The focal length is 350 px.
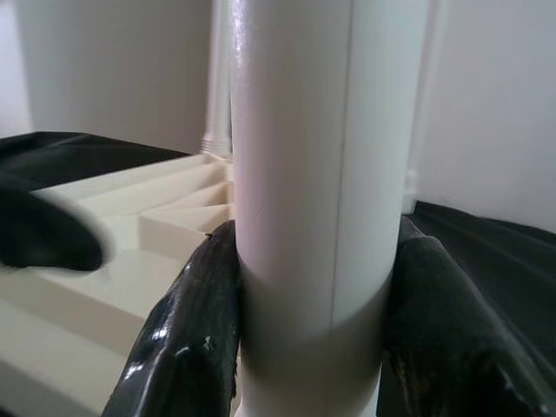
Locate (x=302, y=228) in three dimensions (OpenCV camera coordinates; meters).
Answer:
(0.004, 0.004, 0.063)

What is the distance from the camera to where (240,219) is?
0.072 m

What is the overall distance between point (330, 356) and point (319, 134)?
0.043 metres

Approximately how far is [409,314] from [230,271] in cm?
3.4

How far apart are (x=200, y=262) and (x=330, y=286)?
26 millimetres

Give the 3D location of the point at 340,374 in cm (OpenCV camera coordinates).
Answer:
(1.3, 3.5, 7.2)

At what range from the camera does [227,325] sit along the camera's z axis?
0.207 feet

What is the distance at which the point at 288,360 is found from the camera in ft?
0.234

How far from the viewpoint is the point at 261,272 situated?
68 mm

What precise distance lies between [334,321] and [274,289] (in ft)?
0.042

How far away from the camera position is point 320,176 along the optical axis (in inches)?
2.39

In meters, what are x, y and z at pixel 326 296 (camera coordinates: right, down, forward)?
(0.009, 0.017, 0.065)

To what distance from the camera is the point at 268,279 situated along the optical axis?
68 mm

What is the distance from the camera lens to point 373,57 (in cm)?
5.8

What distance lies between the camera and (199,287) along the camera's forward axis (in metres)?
0.064

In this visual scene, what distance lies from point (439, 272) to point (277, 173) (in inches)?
1.35

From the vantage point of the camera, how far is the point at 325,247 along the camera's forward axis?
6.3 centimetres
